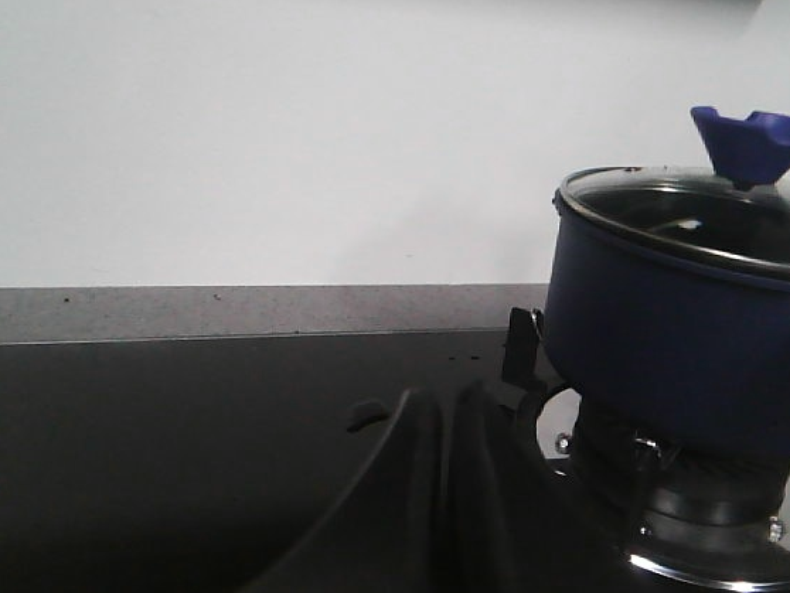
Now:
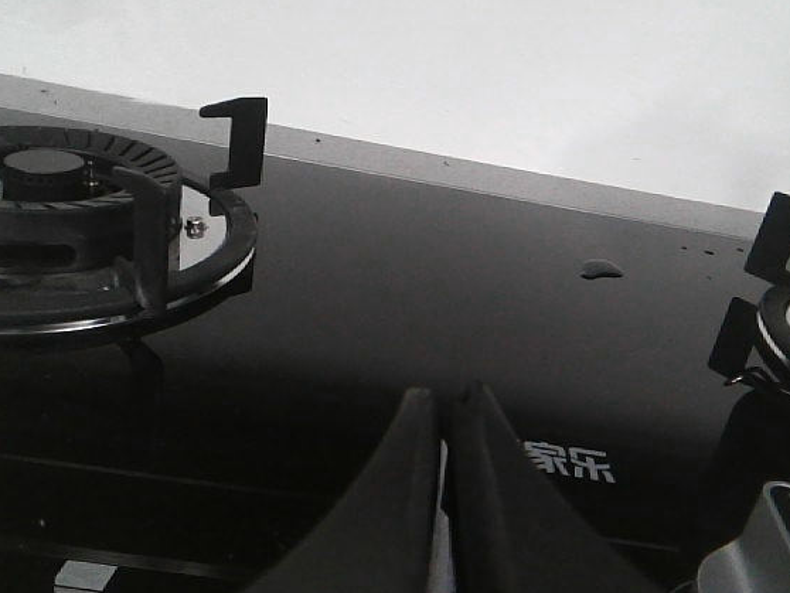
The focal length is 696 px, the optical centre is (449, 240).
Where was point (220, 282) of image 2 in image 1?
out of view
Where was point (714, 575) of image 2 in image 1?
out of view
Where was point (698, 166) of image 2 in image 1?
[467, 252]
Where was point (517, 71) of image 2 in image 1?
[275, 194]
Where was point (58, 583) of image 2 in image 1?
out of view
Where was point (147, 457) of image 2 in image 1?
out of view
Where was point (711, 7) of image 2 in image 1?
[449, 112]
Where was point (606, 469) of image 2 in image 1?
out of view
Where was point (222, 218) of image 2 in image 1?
out of view
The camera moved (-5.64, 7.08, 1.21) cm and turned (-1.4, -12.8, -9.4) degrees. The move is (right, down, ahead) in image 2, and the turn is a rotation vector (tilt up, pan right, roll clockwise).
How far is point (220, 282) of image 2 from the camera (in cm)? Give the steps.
In image 1: out of view, so can't triangulate
Depth ~ 30.2 cm
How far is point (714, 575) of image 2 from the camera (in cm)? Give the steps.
In image 1: out of view, so can't triangulate
Depth ~ 18.2 cm
